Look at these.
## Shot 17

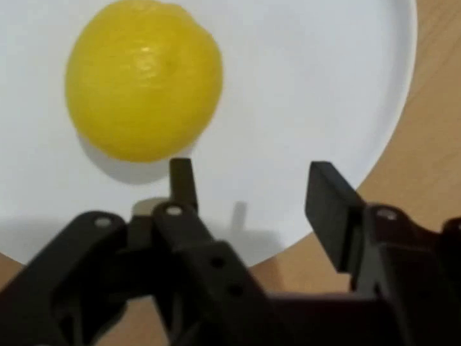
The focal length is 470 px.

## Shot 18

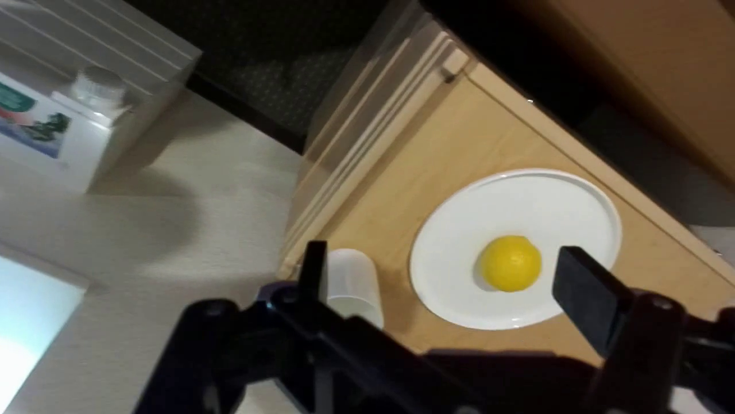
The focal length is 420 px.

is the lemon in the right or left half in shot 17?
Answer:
left
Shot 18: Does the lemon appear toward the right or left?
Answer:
right
